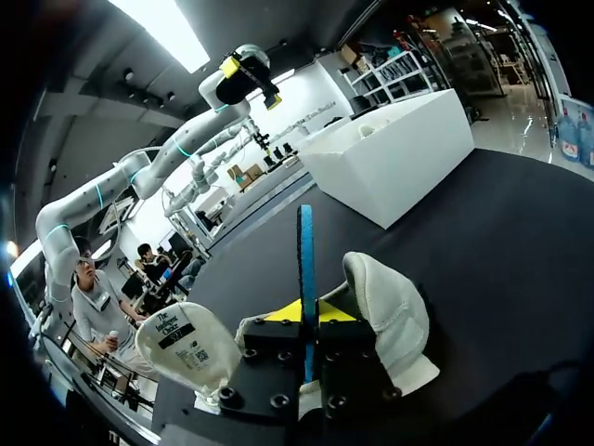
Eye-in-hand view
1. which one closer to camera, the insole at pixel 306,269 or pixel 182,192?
The insole at pixel 306,269
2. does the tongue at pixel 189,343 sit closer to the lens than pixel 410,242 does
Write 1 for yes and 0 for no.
1
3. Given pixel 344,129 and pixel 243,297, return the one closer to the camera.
Pixel 243,297
